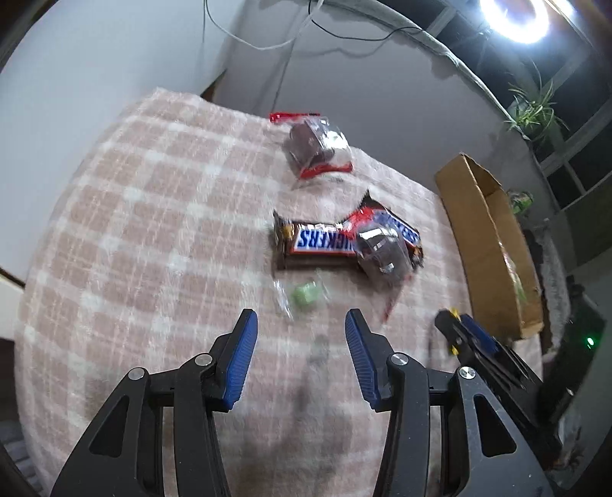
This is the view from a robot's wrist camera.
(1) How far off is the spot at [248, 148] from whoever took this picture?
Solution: Approximately 18.2 centimeters.
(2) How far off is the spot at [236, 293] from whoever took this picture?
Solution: Approximately 13.4 centimeters.
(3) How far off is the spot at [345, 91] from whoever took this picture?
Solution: Approximately 50.4 centimeters.
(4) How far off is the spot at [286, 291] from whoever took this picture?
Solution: Approximately 14.8 centimeters.
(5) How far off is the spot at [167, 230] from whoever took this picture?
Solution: Approximately 13.1 centimeters.
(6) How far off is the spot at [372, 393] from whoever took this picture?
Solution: Approximately 6.8 centimeters.
